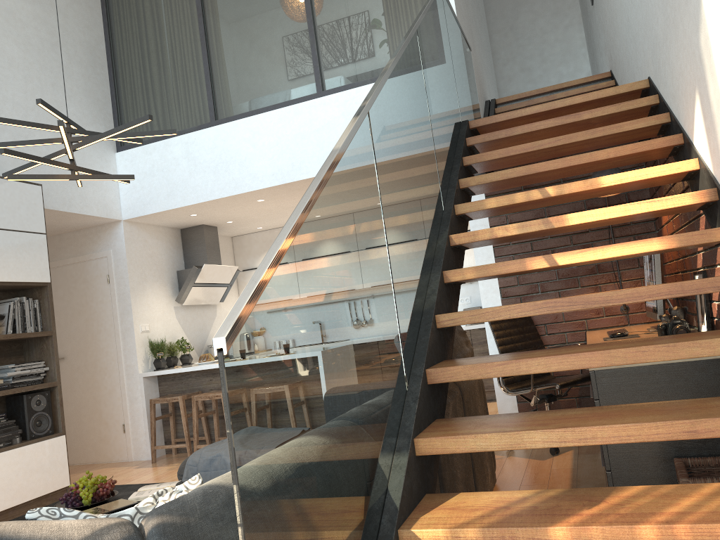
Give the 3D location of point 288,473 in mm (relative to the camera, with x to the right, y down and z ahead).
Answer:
(-137, 389, 1193)

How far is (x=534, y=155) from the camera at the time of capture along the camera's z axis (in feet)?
11.7

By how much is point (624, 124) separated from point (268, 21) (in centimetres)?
376

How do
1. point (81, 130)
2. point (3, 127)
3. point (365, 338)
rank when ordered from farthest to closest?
1. point (3, 127)
2. point (81, 130)
3. point (365, 338)

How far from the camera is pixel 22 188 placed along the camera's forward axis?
4796 mm

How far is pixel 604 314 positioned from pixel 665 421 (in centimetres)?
332

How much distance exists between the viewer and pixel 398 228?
221cm

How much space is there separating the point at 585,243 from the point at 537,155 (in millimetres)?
1507

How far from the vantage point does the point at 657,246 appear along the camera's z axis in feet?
7.61

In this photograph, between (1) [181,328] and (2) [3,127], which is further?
(1) [181,328]

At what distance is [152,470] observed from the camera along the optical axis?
18.3 feet

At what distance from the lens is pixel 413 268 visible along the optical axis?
2320 mm

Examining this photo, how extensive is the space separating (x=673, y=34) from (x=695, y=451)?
1.85 m

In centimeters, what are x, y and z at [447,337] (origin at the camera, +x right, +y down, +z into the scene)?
(35, 27, 248)

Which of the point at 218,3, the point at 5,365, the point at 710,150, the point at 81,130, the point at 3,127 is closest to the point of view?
the point at 710,150

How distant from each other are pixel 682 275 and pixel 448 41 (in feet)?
6.89

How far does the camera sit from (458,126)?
12.9 ft

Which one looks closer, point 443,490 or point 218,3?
point 443,490

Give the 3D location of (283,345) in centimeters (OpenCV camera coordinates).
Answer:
(-15, 15, 125)

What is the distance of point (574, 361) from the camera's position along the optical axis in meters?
1.93

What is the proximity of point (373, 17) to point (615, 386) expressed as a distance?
4054mm

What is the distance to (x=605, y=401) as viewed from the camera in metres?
2.71

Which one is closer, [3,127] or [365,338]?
[365,338]
